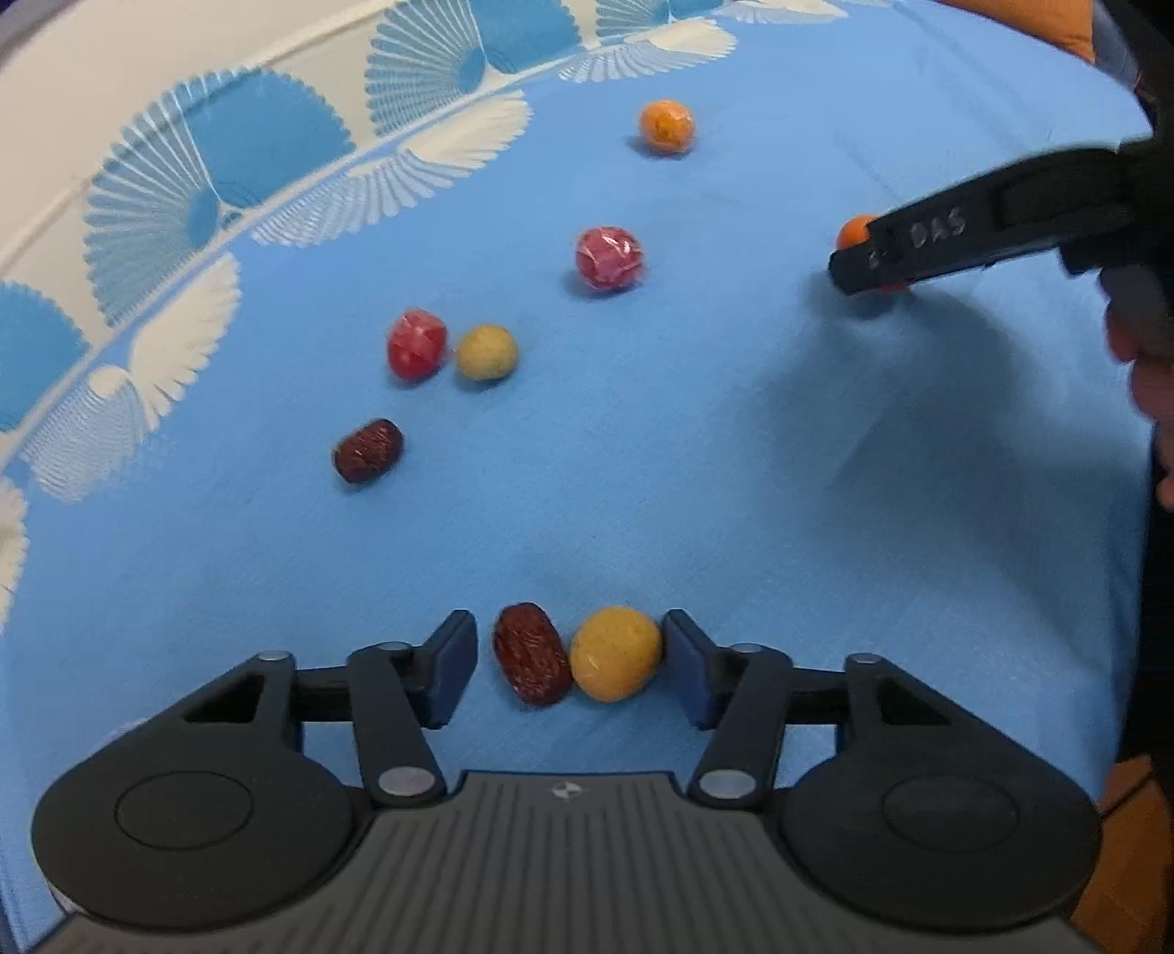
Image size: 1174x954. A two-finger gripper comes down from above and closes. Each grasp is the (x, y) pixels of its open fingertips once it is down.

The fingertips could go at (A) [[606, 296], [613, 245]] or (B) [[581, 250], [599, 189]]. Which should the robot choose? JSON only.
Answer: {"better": "A", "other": "misses"}

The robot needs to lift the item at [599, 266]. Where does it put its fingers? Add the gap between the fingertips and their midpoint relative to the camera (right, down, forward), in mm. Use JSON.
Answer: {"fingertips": [[552, 269], [675, 260]], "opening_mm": 61, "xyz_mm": [20, -110, 248]}

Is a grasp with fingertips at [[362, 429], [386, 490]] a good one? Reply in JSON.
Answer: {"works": true}

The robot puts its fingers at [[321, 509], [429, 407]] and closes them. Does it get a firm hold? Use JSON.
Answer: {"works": true}

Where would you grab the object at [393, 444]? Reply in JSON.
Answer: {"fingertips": [[333, 486], [414, 426]]}

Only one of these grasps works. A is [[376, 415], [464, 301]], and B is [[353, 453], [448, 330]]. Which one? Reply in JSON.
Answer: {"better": "A", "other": "blocked"}

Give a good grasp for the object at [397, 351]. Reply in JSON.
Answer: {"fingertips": [[375, 385], [469, 323]]}

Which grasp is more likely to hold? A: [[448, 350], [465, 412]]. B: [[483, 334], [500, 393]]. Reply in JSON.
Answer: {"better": "B", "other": "slips"}

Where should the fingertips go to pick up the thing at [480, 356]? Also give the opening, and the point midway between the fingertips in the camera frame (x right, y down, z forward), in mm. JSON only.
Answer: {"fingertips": [[429, 394], [549, 328]], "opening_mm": 61, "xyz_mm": [-36, -58, 236]}

